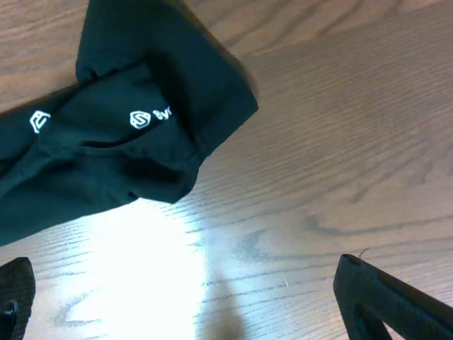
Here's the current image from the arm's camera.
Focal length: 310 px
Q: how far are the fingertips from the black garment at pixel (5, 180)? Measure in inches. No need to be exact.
The gap is 10 inches.
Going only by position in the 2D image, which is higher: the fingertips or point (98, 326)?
In the 2D image, the fingertips appear higher than point (98, 326).
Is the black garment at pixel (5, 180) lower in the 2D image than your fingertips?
No.
